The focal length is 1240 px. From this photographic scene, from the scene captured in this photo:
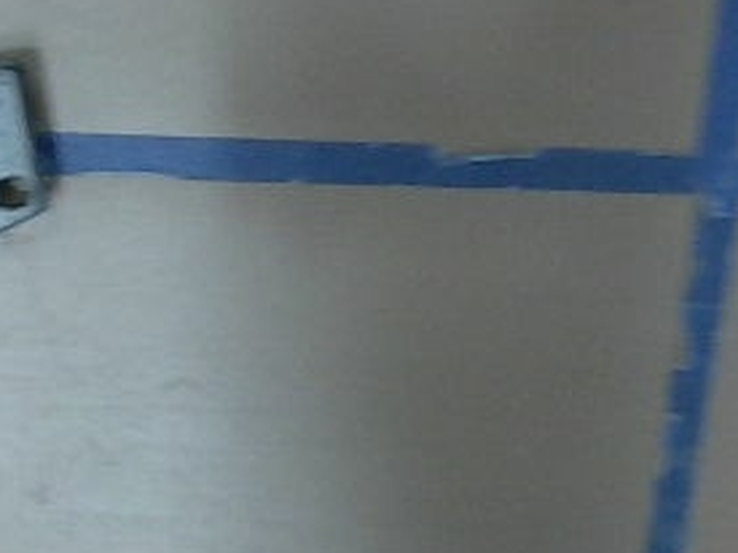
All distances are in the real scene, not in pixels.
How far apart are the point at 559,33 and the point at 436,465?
0.350 ft

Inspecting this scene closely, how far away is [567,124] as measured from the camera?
0.919ft

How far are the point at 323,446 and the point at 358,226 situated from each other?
56mm

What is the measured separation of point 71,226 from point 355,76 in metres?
0.074

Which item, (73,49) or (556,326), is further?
(556,326)

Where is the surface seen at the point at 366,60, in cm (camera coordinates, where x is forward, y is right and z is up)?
(27.3, -0.1, 4.8)

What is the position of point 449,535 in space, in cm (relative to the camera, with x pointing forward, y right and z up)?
(31.2, 1.9, -6.3)

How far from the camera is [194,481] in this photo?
304 mm

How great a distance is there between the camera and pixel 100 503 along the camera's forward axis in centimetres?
30.5

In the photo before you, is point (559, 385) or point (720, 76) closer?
point (720, 76)

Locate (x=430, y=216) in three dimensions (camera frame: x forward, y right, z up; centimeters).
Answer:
(28.5, 1.4, 1.4)

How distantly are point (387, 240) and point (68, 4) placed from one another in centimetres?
8.9

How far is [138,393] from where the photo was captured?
0.972 feet

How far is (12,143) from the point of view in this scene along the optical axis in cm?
26.6

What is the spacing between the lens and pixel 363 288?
0.953 ft

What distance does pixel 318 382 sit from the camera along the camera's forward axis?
0.297 meters

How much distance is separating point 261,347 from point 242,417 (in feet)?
0.061

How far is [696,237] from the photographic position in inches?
11.42

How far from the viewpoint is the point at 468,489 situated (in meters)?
0.308

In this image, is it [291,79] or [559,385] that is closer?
[291,79]
